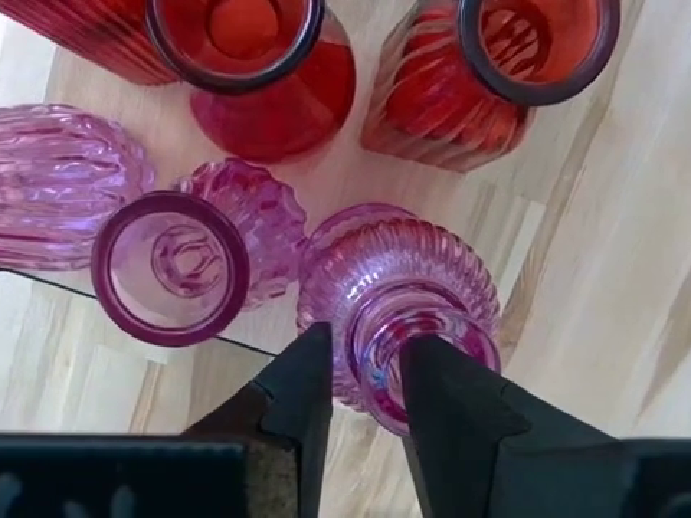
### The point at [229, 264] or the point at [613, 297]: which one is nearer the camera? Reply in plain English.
The point at [229, 264] is closer to the camera.

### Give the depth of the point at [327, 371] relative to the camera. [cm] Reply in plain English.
That's 8.1 cm.

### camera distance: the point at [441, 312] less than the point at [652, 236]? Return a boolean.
true

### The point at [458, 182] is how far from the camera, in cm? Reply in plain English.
Maybe 26.4 cm.

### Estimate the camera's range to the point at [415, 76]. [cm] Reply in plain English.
Roughly 14.3 cm from the viewpoint.

